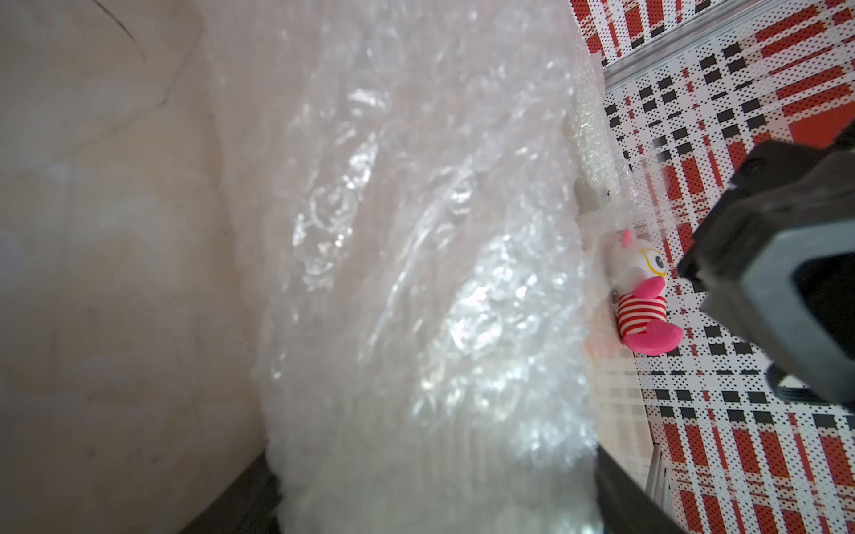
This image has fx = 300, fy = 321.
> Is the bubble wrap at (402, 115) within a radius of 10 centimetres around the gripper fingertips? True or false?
True
